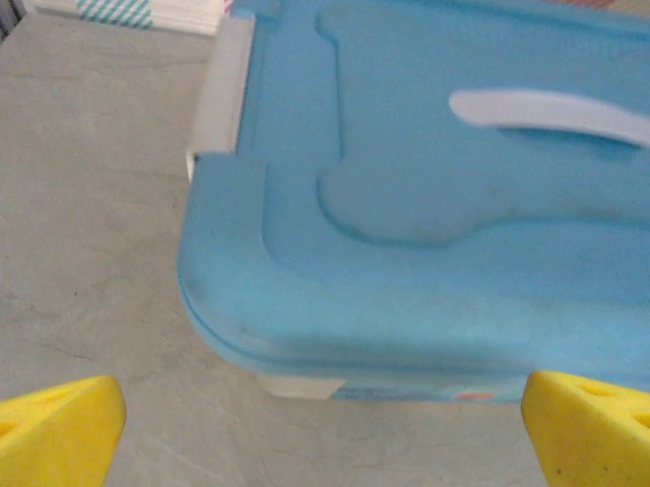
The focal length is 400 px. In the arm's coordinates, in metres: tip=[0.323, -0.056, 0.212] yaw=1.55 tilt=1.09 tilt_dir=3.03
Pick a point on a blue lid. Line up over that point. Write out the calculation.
Blue lid: pixel (378, 233)
Where the gripper would land: (266, 479)
Gap right in the image ≈ 0.022 m
Gap up in the image ≈ 0.058 m
Image right, in the arm's axes = (cos(yaw), sin(yaw)) = (cos(1.55), sin(1.55)) = (0.021, 1.000)
Image up, in the arm's axes = (-sin(yaw), cos(yaw)) = (-1.000, 0.021)
Move = gap right × image right + gap up × image up = 0.022 × (0.021, 1.000) + 0.058 × (-1.000, 0.021) = (-0.058, 0.023) m
Target = tip + move = (0.323, -0.056) + (-0.058, 0.023) = (0.265, -0.033) m
Length of the move = √((-0.058)² + 0.023²) = 0.062 m
Already lined up (within 0.02 m)? 0.062 ≥ 0.02, so no
